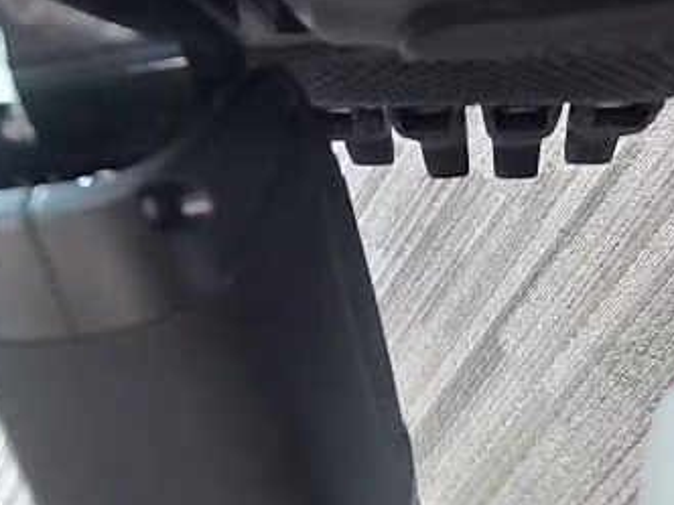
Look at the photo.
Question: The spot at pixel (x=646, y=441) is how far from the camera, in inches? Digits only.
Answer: 20.0

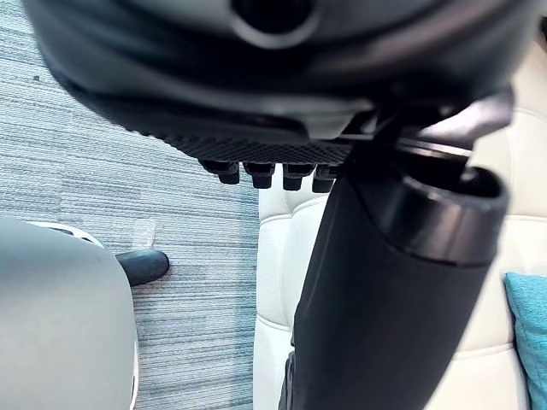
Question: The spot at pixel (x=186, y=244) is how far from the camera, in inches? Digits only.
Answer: 22.9

